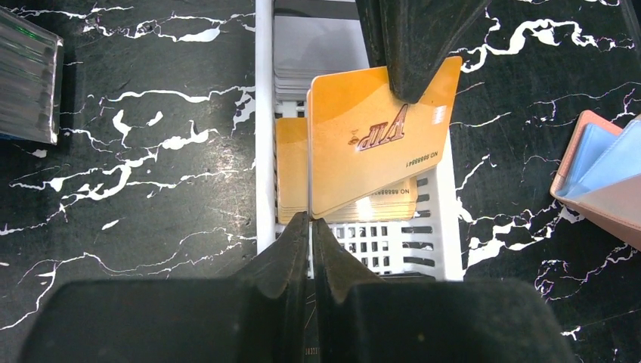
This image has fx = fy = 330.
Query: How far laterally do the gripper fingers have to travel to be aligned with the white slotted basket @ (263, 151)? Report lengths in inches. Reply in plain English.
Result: 0.9 inches left, more or less.
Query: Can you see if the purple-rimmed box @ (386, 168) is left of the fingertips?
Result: This photo doesn't show any purple-rimmed box.
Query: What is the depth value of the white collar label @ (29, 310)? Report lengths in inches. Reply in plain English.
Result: I can't answer that: there isn't a white collar label in the photo.
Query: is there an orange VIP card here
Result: Yes.
